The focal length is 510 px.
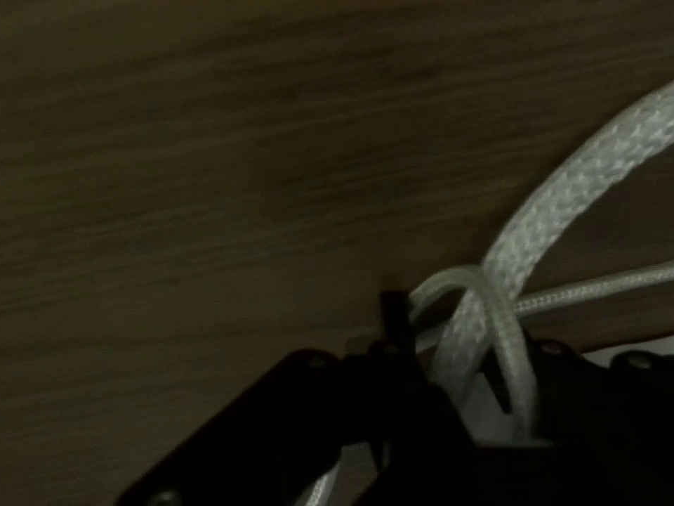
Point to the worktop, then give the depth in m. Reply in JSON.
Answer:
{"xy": [145, 232], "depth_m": 0.151}

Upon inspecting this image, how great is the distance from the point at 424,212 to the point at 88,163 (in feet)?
0.30

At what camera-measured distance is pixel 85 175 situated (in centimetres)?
13.8

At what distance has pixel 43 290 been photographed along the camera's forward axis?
0.531 ft

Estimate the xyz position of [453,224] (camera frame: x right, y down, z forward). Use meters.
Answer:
(0.036, -0.009, 0.156)

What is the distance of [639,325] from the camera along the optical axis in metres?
0.19

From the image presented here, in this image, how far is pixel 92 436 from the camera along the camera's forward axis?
0.701 feet

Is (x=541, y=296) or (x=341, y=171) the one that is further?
(x=541, y=296)

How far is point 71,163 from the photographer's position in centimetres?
13.5

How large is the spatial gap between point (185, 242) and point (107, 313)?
0.04 m

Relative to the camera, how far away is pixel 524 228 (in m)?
0.14

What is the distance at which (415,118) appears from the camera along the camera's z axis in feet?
0.44

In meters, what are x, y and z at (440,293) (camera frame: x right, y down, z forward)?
(0.033, 0.013, 0.164)

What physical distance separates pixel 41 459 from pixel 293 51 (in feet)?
0.67

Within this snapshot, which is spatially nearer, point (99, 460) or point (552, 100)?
point (552, 100)

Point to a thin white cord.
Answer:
(650,280)

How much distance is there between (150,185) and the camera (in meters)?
0.14

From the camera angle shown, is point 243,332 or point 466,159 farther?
point 243,332

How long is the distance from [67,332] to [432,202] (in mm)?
127

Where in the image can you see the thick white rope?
(592, 174)
